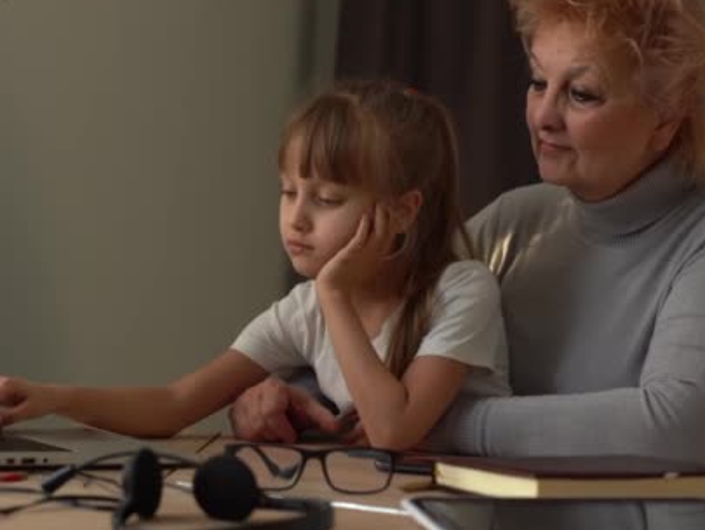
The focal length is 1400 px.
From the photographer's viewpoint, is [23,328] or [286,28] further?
[286,28]

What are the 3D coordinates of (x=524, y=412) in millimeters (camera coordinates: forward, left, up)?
(1479, -182, -155)

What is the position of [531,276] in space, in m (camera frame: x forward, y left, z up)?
(1.78, -0.23, -0.01)

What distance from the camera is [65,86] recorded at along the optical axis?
2.77 meters

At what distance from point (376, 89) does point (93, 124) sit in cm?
119

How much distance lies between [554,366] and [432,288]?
0.60 feet

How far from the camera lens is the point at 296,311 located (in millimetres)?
1777

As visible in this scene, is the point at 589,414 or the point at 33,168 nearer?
the point at 589,414

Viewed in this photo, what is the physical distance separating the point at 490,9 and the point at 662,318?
5.01ft

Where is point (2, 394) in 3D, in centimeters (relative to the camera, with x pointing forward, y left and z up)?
(158, 40, -15)

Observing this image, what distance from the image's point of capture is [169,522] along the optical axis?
935mm

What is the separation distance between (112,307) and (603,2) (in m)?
1.48

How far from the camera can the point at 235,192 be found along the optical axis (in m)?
3.11

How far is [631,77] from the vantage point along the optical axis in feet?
5.45

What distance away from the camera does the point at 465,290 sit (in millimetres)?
1630

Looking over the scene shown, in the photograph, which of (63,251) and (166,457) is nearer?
(166,457)

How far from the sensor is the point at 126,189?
2.89 m

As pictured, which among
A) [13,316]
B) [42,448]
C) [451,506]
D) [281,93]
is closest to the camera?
[451,506]

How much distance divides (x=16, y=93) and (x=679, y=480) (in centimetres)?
192

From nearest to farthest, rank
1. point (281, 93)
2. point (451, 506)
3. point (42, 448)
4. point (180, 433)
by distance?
point (451, 506) → point (42, 448) → point (180, 433) → point (281, 93)

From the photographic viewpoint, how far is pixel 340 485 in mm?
1185

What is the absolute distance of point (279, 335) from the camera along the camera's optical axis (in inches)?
70.4

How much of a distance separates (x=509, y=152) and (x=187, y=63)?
2.34ft
